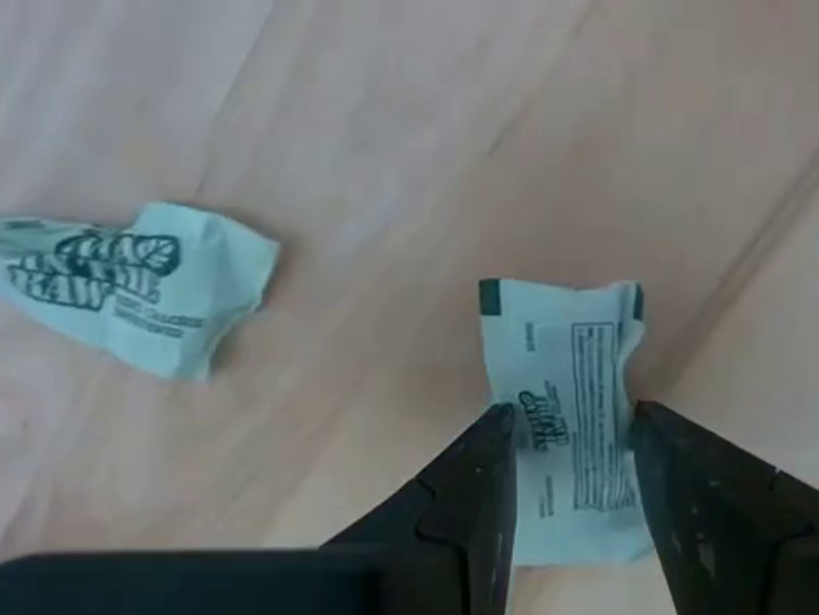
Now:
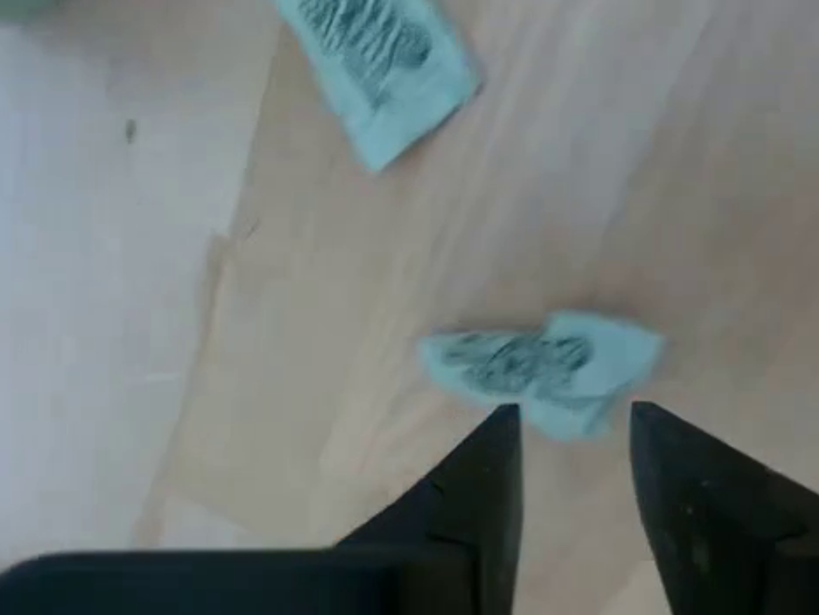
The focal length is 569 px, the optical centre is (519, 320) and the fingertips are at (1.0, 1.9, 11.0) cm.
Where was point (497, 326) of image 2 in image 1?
[66, 219]
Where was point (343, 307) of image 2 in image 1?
out of view
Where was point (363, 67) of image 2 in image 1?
out of view
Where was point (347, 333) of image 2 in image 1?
out of view
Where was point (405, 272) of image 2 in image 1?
out of view
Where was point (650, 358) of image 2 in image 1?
[269, 270]
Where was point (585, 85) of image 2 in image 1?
out of view
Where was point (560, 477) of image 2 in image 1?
[155, 426]
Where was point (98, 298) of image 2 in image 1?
out of view
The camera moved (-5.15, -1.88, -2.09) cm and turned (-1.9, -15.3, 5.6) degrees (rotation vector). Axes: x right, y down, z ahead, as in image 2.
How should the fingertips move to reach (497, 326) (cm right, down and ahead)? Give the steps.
Match in image 1: (66, 219)
Lens distortion: small
With the camera's turn undone = (66, 219) rotated by (1.9, 15.3, -5.6) degrees = (266, 248)
Parallax in x = 266 - 497 = -231 px
Pixels from centre = 266 - 519 = -253 px
Depth = (focal length * move right - pixels from centre * move ahead) / parallax = (569 * (-5.15) - (-253) * (-2.09)) / (-231) = (-2930.35 - 528.77) / (-231) = -3459.12 / (-231) = 15.0 cm
Right of the camera = (x - centre x) * depth / focal length = (497 - 519) * 15.0 / 569 = -0.6 cm
Down from the camera = (y - centre y) * depth / focal length = (326 - 320) * 15.0 / 569 = 0.2 cm
Offset = (right, down, depth) - fingertips = (-0.6, 0.2, 15.0) - (1.0, 1.9, 11.0) = (-1.6, -1.7, 4.0) cm
Would the fingertips close on that exact spot? no
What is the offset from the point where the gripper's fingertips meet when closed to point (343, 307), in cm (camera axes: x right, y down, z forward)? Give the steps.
Match in image 1: out of view, so can't triangulate
Depth: about 15.8 cm
Right of the camera = (x - centre x) * depth / focal length = (343 - 519) * 15.8 / 569 = -4.9 cm
Down from the camera = (y - centre y) * depth / focal length = (307 - 320) * 15.8 / 569 = -0.4 cm
Offset = (right, down, depth) - fingertips = (-4.9, -0.4, 15.8) - (1.0, 1.9, 11.0) = (-5.9, -2.3, 4.8) cm
Would the fingertips close on that exact spot? no
